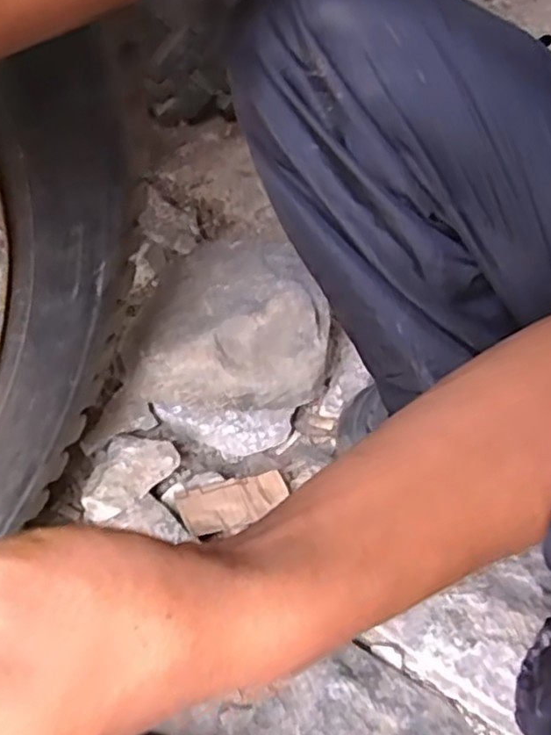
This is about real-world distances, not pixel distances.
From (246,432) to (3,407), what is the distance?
26.5 cm

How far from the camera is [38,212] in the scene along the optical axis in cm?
41.6

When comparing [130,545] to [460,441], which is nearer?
[130,545]

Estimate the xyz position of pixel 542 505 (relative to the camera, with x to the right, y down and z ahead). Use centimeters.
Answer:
(10.0, 5.1, 25.6)

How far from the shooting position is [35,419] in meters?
0.50

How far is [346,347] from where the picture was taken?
770 mm

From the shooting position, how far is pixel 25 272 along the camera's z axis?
434 mm

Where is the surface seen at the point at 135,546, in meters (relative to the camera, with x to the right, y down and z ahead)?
(-0.040, 0.051, 0.208)

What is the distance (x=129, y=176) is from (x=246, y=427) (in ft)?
0.97

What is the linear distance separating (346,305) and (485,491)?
0.922ft

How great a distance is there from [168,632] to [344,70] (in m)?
0.31

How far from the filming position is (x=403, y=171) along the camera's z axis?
15.68 inches

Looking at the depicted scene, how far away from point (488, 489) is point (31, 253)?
0.31m

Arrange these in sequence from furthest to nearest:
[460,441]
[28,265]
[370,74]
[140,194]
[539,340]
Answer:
[140,194] → [28,265] → [370,74] → [539,340] → [460,441]

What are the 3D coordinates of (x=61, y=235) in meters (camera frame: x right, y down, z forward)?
(-0.133, -0.083, 0.436)

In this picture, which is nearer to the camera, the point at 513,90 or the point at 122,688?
the point at 122,688

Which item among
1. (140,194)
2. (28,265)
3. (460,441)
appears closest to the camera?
(460,441)

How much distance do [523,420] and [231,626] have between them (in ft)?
0.45

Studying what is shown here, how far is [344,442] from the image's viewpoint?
662mm

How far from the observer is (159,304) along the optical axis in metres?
0.70

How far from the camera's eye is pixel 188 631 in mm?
198

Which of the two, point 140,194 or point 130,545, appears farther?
point 140,194

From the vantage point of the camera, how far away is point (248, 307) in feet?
2.13
